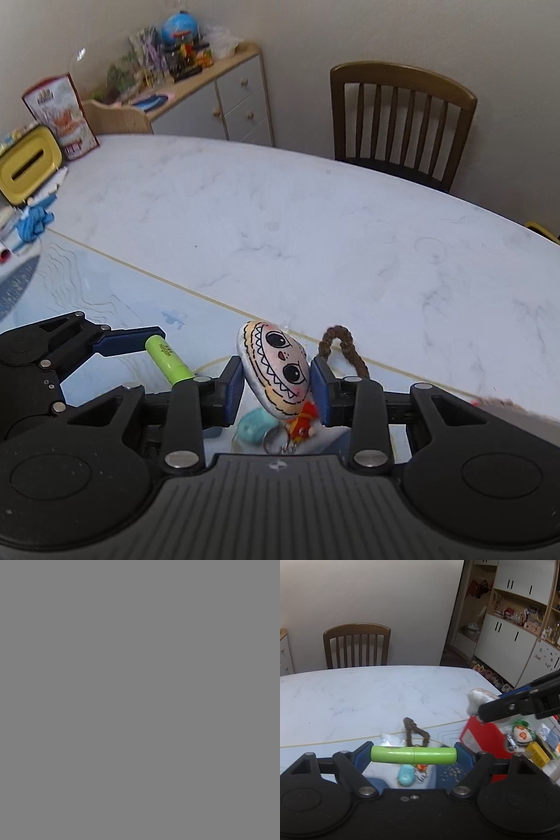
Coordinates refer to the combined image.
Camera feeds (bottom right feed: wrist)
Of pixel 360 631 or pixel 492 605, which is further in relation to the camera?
pixel 492 605

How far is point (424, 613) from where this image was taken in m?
1.144

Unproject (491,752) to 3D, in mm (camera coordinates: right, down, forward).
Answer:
(133, 95, 266)

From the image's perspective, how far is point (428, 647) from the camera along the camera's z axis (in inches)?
53.92

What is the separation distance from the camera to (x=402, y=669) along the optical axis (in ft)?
1.879

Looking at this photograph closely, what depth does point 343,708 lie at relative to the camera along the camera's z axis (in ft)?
1.226

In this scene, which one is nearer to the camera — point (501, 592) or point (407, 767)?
point (407, 767)

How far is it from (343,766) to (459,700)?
0.446 metres

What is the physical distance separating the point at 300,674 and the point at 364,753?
1.695 ft

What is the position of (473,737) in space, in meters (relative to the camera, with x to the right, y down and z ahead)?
(0.112, 0.077, 0.316)

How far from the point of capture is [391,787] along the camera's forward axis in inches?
9.78

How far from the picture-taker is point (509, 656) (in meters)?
1.987

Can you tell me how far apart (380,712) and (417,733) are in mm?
105

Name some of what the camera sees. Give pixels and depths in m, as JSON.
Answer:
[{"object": "red box", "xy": [483, 738], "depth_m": 0.287}, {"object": "white packet", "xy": [389, 740], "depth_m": 0.329}, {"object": "green marker", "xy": [413, 755], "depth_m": 0.139}, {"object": "wooden chair", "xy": [356, 645], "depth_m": 1.027}]

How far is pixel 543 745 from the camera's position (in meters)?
0.327

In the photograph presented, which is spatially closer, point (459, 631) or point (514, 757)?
point (514, 757)

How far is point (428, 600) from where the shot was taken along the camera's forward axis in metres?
1.078

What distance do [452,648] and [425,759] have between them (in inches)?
128.52
